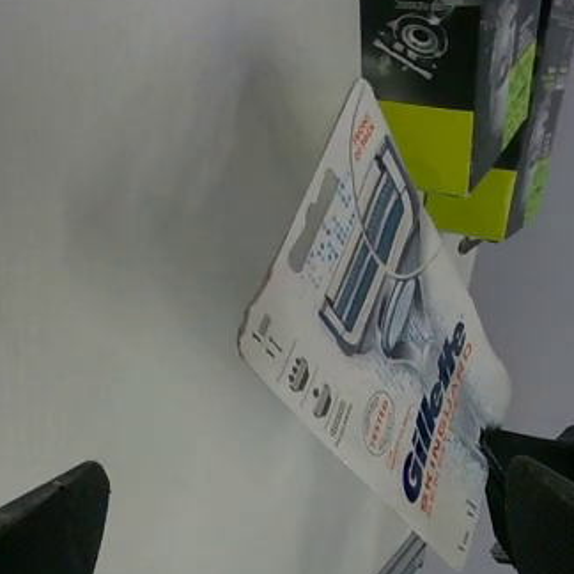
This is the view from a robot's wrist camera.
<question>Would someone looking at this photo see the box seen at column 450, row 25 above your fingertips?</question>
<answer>yes</answer>
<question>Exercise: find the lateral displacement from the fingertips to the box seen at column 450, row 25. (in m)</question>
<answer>right: 0.062 m</answer>
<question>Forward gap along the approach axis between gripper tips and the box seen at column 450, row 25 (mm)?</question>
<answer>215 mm</answer>
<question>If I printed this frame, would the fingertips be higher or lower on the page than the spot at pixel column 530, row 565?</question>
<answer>higher</answer>
